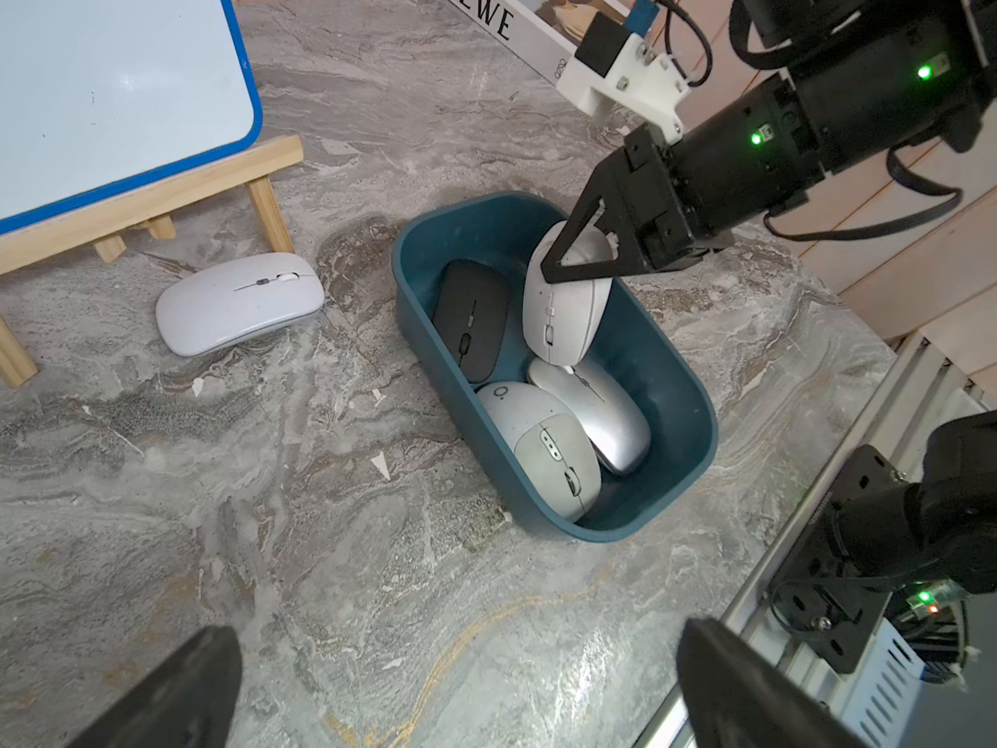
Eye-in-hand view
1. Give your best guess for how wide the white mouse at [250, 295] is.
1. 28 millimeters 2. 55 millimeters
2. 55 millimeters
